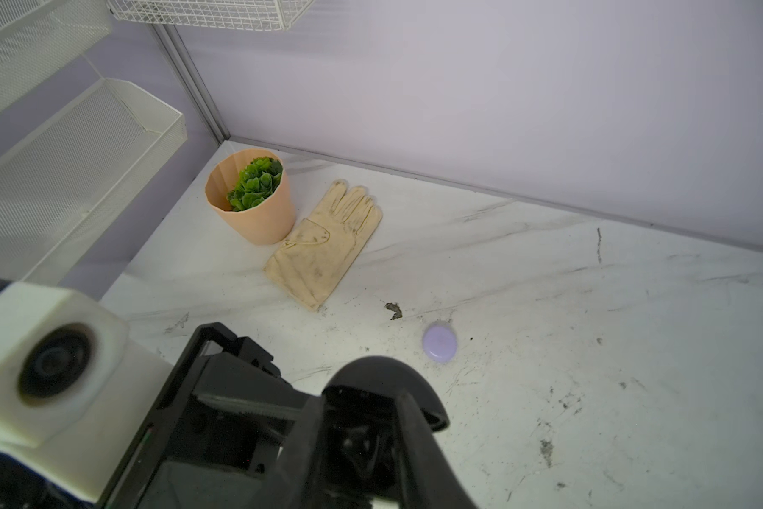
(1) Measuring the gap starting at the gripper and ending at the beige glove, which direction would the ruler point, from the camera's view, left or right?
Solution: Left
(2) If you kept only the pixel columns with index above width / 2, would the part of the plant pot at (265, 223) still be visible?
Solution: No
